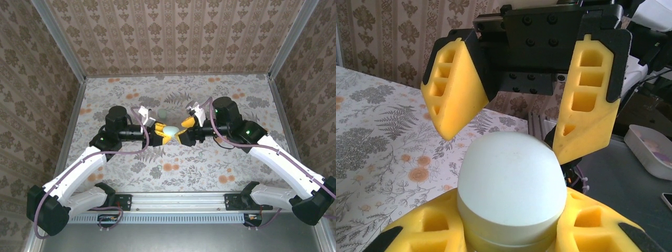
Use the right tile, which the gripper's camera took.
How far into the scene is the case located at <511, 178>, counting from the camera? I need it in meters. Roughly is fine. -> around 0.07 m
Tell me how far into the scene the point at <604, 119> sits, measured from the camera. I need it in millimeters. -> around 91 mm
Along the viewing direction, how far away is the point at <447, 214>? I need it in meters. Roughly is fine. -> around 0.07 m
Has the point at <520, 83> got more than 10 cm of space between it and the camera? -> yep
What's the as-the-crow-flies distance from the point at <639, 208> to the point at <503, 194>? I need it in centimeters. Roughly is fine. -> around 64 cm
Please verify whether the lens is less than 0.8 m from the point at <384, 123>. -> yep
